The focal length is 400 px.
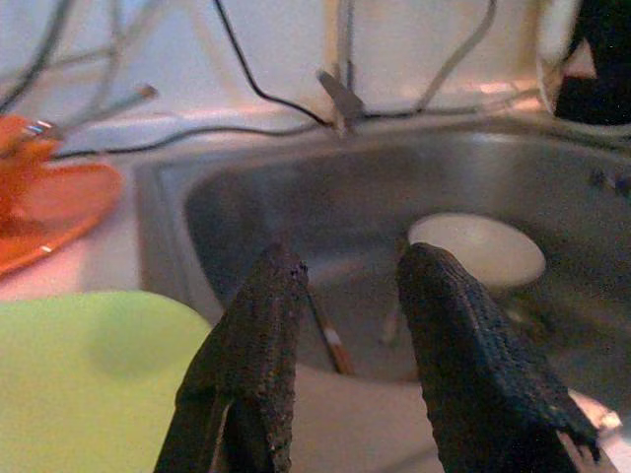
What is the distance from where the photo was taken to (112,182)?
0.344 m

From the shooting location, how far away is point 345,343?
1.450 ft

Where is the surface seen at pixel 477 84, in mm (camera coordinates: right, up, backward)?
(266, 257, -654)

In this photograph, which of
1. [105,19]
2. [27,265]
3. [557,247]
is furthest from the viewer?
[557,247]

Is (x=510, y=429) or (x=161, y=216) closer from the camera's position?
(x=510, y=429)

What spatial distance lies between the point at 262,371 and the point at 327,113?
0.517 m

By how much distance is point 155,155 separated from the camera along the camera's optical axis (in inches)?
18.05

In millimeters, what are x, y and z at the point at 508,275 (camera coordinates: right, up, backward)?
(235, -44, -487)

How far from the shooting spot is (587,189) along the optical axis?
1.569 feet

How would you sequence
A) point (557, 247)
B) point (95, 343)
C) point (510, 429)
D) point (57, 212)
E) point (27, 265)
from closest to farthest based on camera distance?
point (510, 429), point (95, 343), point (27, 265), point (57, 212), point (557, 247)

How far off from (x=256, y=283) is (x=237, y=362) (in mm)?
21

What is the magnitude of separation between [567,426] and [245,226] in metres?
0.419

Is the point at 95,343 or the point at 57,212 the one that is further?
the point at 57,212

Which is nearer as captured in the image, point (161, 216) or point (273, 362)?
point (273, 362)

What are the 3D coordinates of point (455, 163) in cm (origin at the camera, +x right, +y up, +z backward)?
(19.3, 10.7, -55.5)

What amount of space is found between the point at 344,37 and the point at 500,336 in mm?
486

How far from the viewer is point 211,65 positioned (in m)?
0.474

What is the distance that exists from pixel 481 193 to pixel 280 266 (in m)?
0.541

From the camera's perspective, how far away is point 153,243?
0.281 metres

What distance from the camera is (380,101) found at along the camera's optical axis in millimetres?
594

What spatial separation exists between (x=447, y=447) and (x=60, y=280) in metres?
0.251

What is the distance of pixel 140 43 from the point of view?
431 mm

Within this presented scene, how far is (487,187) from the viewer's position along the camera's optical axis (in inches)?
22.17
